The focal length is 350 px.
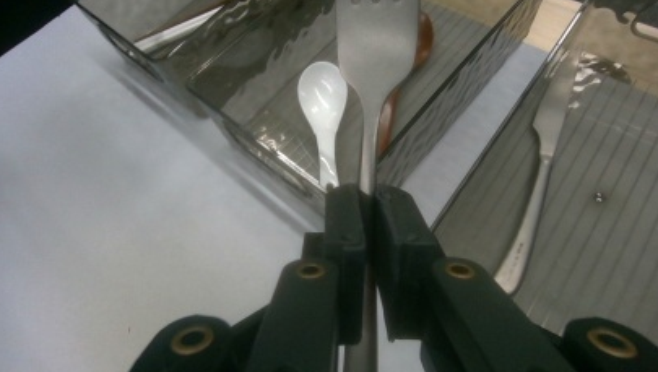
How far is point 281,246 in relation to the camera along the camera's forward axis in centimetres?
27.1

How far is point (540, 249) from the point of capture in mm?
239

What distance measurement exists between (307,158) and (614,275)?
23.2cm

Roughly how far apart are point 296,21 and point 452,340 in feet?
1.09

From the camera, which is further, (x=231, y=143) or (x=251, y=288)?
(x=231, y=143)

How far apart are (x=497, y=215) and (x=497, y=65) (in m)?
0.13

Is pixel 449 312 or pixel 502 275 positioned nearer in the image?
pixel 449 312

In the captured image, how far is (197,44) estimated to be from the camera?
28.2 cm

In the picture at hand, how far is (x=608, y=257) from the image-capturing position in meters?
0.23

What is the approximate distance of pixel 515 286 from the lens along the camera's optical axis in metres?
0.23

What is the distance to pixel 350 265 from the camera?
72 millimetres

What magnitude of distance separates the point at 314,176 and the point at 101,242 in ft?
0.61

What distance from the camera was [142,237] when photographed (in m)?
0.29

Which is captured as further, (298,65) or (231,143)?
(298,65)

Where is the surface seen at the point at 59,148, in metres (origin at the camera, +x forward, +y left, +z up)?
(0.349, 0.265, 0.037)

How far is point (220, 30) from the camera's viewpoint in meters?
0.29

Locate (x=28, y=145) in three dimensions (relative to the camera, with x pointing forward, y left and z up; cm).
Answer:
(35.7, 30.1, 4.1)
